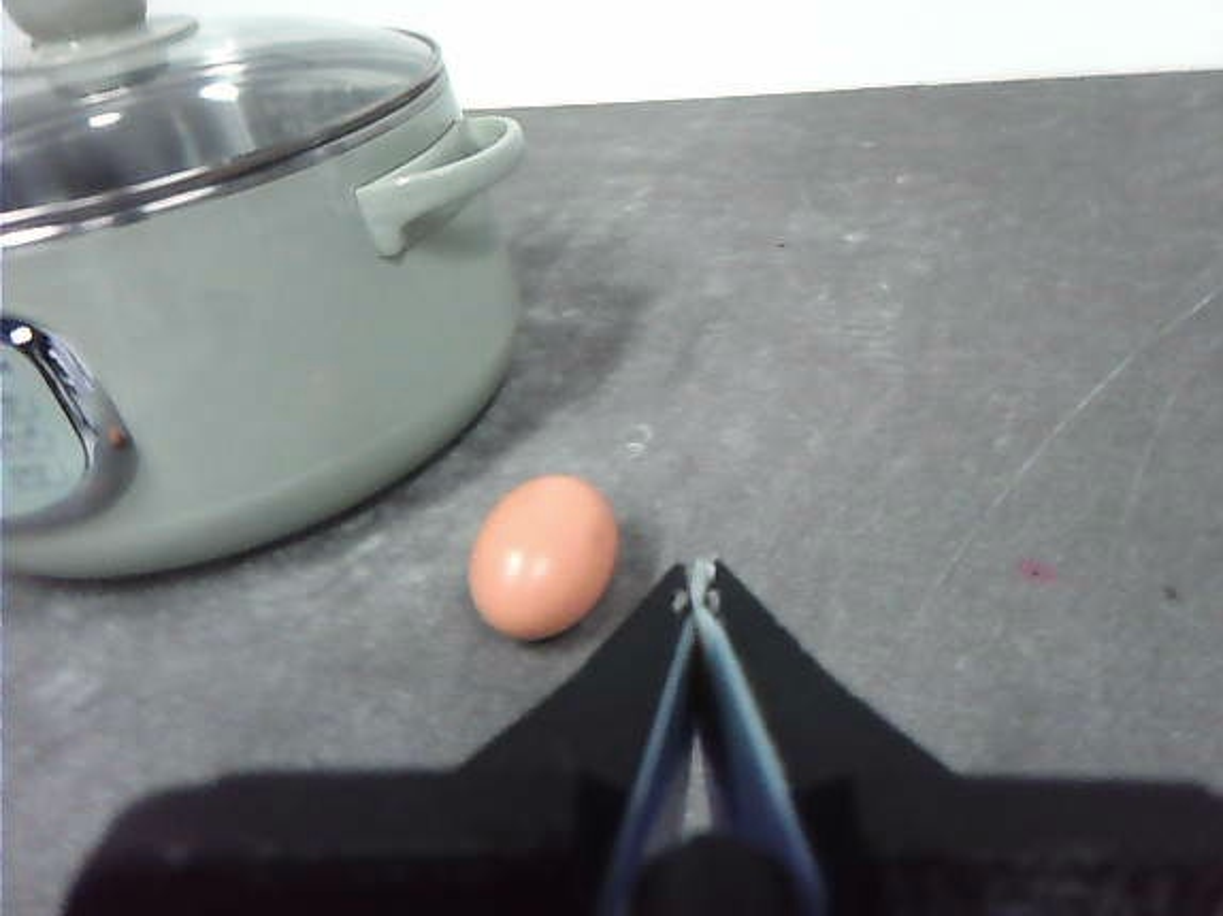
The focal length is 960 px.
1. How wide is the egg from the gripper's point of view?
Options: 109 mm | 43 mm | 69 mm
43 mm
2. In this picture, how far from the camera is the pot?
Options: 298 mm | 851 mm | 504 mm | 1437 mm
298 mm
